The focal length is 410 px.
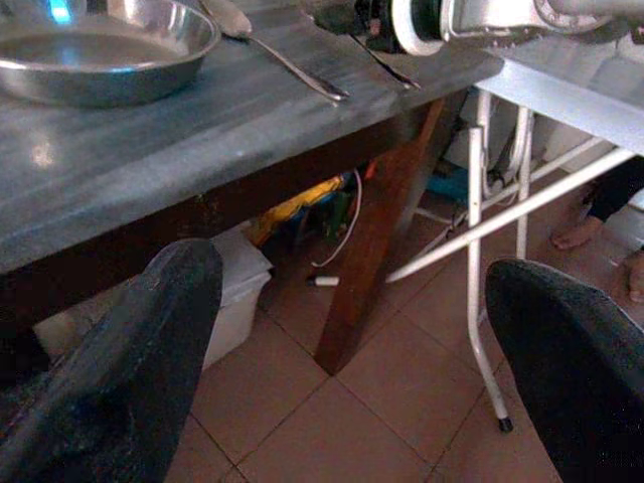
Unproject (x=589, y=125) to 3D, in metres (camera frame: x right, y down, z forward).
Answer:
(0.319, -0.140, 0.497)

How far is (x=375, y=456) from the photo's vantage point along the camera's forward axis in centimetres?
83.8

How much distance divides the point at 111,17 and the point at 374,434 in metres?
0.84

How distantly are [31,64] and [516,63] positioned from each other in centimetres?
49.7

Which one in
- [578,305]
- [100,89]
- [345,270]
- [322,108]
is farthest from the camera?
[345,270]

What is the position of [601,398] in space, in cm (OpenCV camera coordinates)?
(4.3, 2.4, 6.4)

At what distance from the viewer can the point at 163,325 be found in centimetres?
6.7

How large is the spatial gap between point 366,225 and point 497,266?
1.892ft

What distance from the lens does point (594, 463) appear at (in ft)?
0.21

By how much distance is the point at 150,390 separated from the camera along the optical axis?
6.3 centimetres

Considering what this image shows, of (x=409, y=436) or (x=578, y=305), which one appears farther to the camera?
(x=409, y=436)

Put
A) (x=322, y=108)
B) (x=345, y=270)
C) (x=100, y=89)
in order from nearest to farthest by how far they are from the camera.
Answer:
(x=100, y=89)
(x=322, y=108)
(x=345, y=270)

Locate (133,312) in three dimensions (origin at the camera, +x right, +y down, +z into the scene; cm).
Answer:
(-3.1, 1.1, 6.7)

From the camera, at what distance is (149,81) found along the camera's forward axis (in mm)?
238

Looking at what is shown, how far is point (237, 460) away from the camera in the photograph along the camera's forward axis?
783 mm

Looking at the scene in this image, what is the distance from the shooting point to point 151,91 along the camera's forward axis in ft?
0.80

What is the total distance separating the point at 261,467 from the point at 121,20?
2.501 feet

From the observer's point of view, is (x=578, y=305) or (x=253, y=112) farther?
(x=253, y=112)

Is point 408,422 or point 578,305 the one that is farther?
point 408,422

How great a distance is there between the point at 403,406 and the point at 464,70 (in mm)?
732

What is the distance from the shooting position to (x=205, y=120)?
10.28 inches

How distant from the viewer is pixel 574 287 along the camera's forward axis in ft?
0.25

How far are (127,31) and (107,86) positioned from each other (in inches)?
4.47
